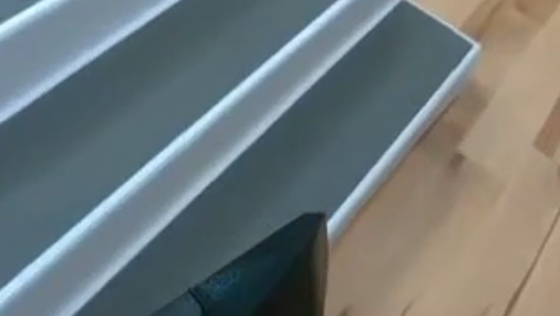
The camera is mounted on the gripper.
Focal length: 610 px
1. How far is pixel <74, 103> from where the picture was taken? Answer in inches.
12.9 in, roughly.
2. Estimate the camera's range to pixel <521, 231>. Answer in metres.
It's about 0.398 m away.
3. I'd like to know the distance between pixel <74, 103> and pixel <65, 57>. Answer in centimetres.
~2.5 cm
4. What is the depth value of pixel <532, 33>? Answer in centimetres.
The camera is 50.1 cm from pixel <532, 33>.
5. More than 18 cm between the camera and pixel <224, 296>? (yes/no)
no
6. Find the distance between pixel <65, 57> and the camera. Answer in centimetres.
It's roughly 33.3 cm from the lens.
